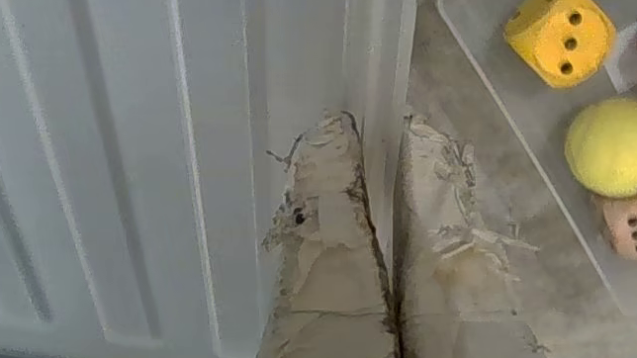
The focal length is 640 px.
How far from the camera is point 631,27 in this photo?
41.7cm

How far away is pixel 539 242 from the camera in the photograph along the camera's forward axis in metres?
0.48

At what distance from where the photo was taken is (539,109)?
17.37 inches

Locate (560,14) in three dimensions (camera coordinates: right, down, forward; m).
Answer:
(0.140, -0.096, 0.366)

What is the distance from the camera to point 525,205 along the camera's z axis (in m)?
0.47

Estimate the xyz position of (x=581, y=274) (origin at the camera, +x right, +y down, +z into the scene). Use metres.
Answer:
(0.206, 0.075, 0.495)

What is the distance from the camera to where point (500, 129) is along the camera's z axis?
44.8 centimetres

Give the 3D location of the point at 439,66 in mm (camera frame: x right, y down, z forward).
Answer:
(82, -77, 431)

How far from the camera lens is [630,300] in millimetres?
502

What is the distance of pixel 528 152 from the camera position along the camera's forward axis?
45.5cm

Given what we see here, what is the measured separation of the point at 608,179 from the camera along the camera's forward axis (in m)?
0.41

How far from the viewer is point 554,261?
0.49 m
